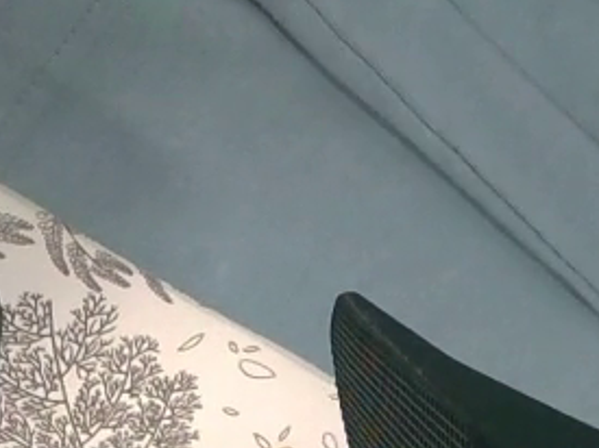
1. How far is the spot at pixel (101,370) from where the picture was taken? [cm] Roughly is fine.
21
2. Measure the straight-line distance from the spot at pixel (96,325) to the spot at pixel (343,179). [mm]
72
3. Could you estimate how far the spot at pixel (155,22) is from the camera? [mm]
186
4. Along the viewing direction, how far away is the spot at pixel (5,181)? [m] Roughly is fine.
0.19
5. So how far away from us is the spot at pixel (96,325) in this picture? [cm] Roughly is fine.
21
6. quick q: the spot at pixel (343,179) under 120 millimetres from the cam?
nope
